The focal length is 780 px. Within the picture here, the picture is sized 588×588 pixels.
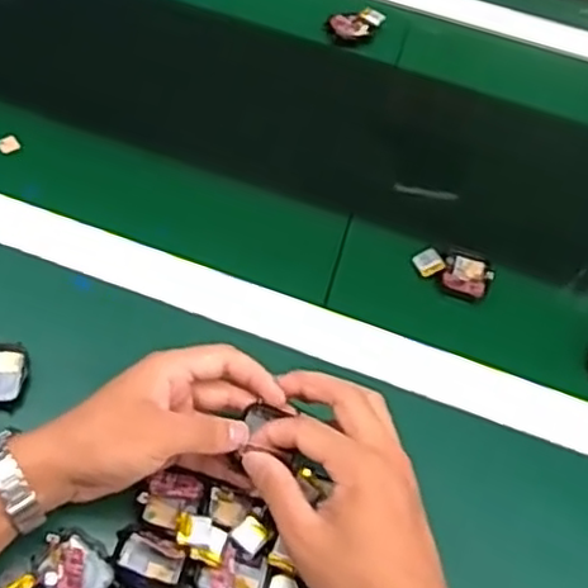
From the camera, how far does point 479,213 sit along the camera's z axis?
117.1cm

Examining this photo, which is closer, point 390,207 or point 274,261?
point 274,261

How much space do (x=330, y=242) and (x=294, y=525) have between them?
256 mm

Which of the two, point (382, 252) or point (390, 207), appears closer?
point (382, 252)

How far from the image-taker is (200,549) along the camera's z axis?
45.3 cm

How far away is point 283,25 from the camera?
767 millimetres

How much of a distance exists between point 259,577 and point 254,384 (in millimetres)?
112

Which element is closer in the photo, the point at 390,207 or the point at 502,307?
the point at 502,307

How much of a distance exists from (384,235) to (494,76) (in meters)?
0.268

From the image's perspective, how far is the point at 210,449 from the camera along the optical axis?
17.36 inches

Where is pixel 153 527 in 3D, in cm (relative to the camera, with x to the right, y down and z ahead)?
(-8.5, 13.8, 46.5)

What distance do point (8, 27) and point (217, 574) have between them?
3.407ft

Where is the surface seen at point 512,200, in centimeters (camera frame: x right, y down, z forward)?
(30.4, -13.5, 115.4)

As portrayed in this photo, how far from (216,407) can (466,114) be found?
788mm

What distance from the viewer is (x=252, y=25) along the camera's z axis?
78.6cm

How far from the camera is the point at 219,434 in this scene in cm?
44.6

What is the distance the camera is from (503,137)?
3.700 ft

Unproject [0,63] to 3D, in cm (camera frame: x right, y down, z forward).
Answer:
(-48.4, -38.0, 121.3)

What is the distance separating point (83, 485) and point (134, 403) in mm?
56

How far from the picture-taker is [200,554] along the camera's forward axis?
1.481 feet

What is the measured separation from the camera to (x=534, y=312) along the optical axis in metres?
0.610
